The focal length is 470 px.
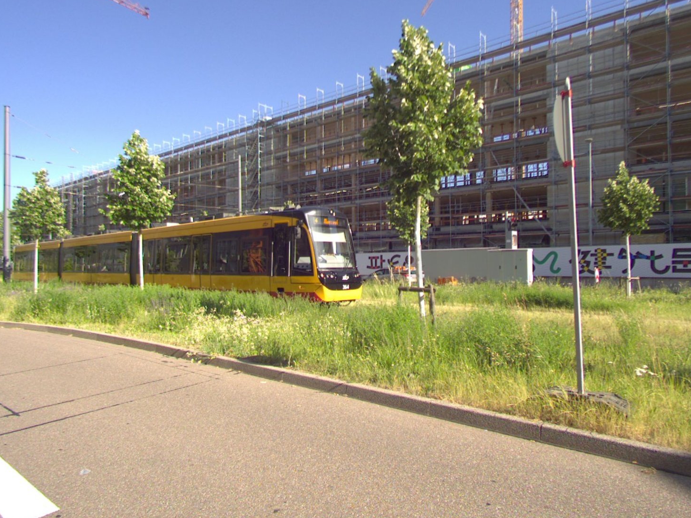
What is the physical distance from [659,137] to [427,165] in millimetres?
41495

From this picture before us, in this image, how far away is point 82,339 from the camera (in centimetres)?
889

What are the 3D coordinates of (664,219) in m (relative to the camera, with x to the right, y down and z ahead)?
(23.63, -2.84, 35.81)

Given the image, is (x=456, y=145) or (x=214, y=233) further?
(x=214, y=233)

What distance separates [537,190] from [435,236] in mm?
9900

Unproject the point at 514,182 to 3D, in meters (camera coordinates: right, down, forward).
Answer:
(15.08, -6.71, 42.80)

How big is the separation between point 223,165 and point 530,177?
4300 centimetres

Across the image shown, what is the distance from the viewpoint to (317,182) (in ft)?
191

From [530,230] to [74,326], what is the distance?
38738mm

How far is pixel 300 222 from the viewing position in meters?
16.0

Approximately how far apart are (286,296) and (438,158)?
29.7 ft

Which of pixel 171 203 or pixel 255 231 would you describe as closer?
pixel 171 203

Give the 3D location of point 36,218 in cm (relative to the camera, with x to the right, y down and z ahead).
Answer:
(-1369, -175, 2047)

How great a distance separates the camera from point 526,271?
2393 cm

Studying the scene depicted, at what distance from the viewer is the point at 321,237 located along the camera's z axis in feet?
54.4

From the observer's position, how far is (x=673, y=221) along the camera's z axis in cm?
3500

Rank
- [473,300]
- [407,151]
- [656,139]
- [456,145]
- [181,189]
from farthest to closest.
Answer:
1. [181,189]
2. [656,139]
3. [473,300]
4. [407,151]
5. [456,145]

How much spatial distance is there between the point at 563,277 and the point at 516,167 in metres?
12.6

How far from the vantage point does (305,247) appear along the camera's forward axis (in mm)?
17169

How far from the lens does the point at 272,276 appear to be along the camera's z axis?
51.7 feet

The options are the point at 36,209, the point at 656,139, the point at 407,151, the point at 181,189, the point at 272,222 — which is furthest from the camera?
the point at 181,189

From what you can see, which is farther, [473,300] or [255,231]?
[473,300]

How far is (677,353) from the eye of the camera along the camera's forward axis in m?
7.74
